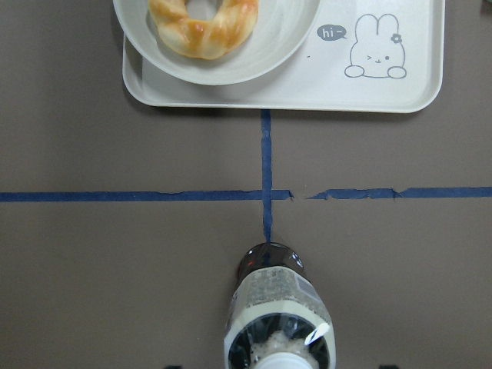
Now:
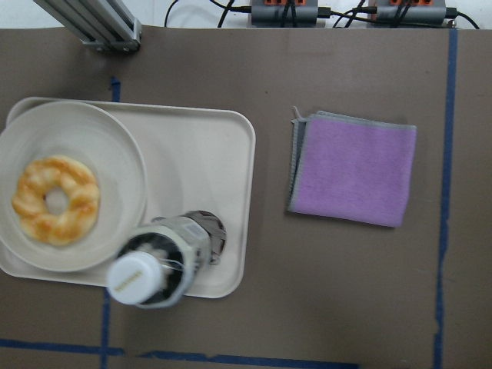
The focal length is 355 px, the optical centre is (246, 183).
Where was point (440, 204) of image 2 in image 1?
out of view
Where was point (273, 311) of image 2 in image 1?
[475, 131]
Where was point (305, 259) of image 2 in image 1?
out of view
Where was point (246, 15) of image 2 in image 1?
out of view
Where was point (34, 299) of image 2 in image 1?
[174, 138]
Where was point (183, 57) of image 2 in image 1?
out of view
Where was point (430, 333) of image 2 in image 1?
out of view
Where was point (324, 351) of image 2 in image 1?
out of view
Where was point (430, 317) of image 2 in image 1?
out of view
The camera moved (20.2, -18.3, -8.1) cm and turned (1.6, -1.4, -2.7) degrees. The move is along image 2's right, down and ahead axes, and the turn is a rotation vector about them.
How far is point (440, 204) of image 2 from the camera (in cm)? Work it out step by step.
In image 1: out of view, so can't triangulate
Depth by eye ≈ 41.4 cm
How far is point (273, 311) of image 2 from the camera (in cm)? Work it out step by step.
In image 1: (475, 131)
Lens distortion: small
Corrected for the turn = (475, 131) rotated by (-1.6, 1.4, 2.7) degrees = (489, 151)
Parallax in x = 489 - 273 = 216 px
Pixels from centre = 489 - 246 = 243 px
Depth = (focal length * move right - pixels from centre * move ahead) / parallax = (355 * 20.2 - 243 * (-8.1)) / 216 = (7171 - (-1968.3)) / 216 = 9139.3 / 216 = 42.3 cm
